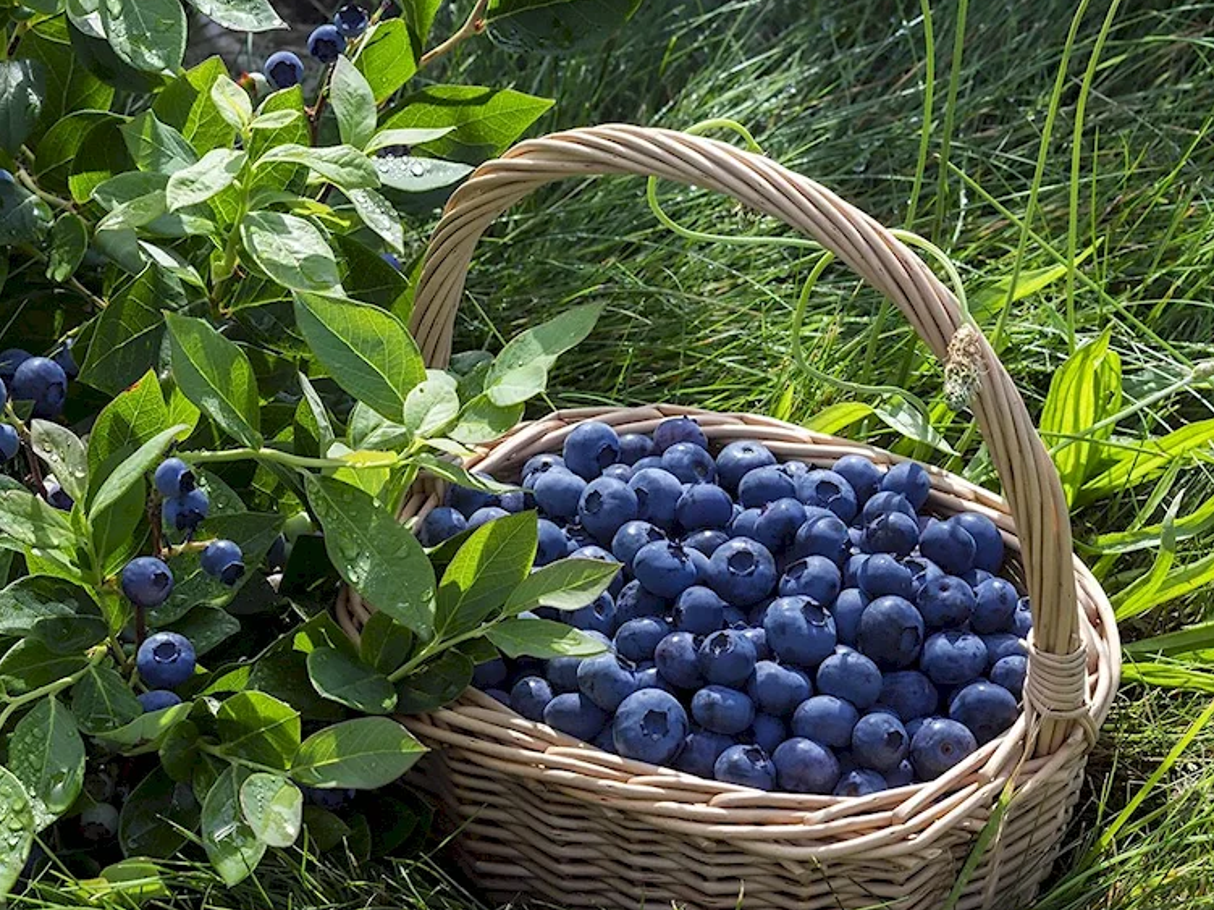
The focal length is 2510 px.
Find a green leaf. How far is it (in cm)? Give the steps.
Location: (471, 117)
Edge pixels: (388, 117), (542, 115)
Size in the image = sqrt((542 - 388)**2 + (117 - 115)**2) = 154 px
Physical size ~ 4.4 cm
Distance = focal length * physical size / size in the image = 2510 * 4.4 / 154 = 71.7 cm
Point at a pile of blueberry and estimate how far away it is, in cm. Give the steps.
Location: (762, 611)
Edge pixels: (422, 529), (1024, 679)
Size in the image = sqrt((1024 - 422)**2 + (679 - 529)**2) = 620 px
Physical size ~ 16.0 cm
Distance = focal length * physical size / size in the image = 2510 * 16.0 / 620 = 64.8 cm
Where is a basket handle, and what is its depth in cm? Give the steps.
Location: (876, 270)
Edge pixels: (537, 139), (1070, 547)
Size in the image = sqrt((1070 - 537)**2 + (547 - 139)**2) = 671 px
Physical size ~ 16.1 cm
Distance = focal length * physical size / size in the image = 2510 * 16.1 / 671 = 60.2 cm
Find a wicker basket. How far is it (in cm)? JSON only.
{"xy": [739, 836], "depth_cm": 59.0}
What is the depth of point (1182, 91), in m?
0.91
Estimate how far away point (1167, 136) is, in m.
0.89
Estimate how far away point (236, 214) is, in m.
0.63
